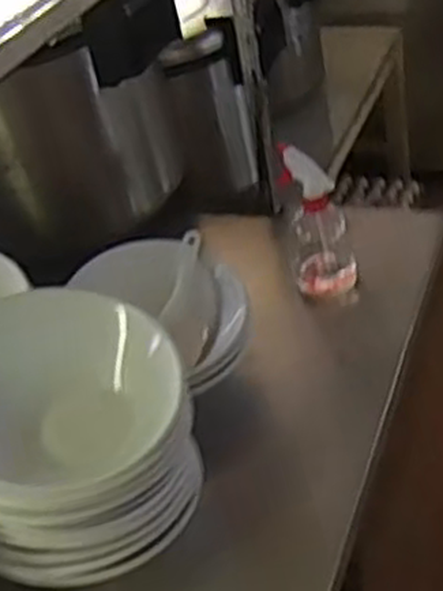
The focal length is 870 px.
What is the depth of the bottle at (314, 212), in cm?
106.2
